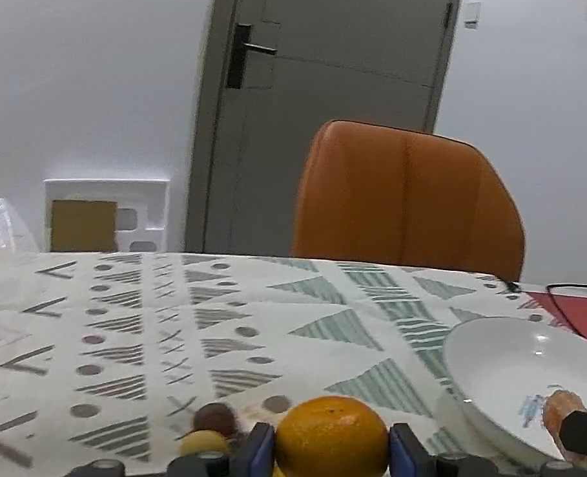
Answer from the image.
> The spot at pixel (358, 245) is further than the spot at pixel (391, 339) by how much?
about 39.4 centimeters
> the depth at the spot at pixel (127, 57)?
about 150.8 centimeters
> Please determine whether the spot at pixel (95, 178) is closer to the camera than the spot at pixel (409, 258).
no
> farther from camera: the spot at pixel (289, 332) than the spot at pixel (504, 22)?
no
